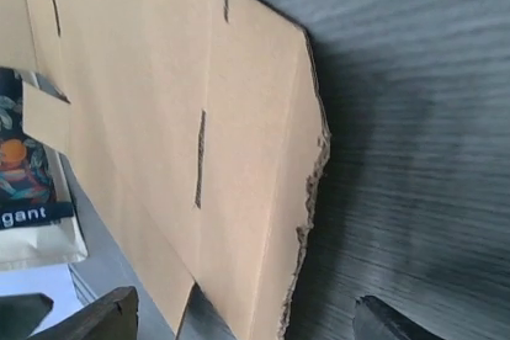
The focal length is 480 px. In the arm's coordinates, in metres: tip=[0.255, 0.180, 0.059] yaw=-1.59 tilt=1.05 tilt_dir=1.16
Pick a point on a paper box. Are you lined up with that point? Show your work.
Paper box: at (186, 122)
Spot straight below the gripper: (358, 258)
Offset right in the image: about -0.130 m
Offset up in the image: about 0.016 m
Image right, in the arm's axes = (cos(yaw), sin(yaw)) = (cos(-1.59), sin(-1.59)) = (-0.019, -1.000)
Image up, in the arm's axes = (-sin(yaw), cos(yaw)) = (1.000, -0.019)
Move = offset right * image right + offset up * image up = -0.130 * (-0.019, -1.000) + 0.016 * (1.000, -0.019) = (0.018, 0.130) m
Goal = tip + move = (0.255, 0.180) + (0.018, 0.130) = (0.273, 0.310) m
Distance to move = sqrt(0.018^2 + 0.130^2) = 0.131 m
Lined up (within 0.02 m)? 0.131 >= 0.02, so no
